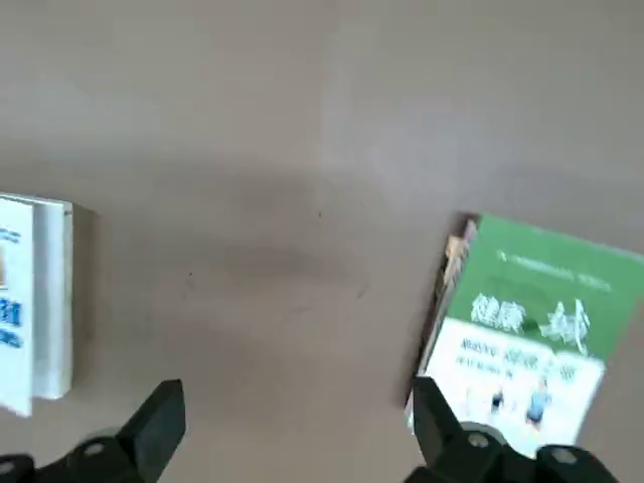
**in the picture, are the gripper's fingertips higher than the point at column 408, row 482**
Yes.

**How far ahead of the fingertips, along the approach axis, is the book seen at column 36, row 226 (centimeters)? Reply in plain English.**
Ignoring sideways offset, the book seen at column 36, row 226 is ahead of the fingertips along the approach axis by 28 cm.

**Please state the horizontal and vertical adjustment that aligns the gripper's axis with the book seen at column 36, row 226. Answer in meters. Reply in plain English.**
In the gripper's own frame, pointing the fingers straight at the book seen at column 36, row 226 calls for a shift of 0.31 m to the left and 0.04 m up.

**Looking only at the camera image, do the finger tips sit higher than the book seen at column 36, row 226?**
No.

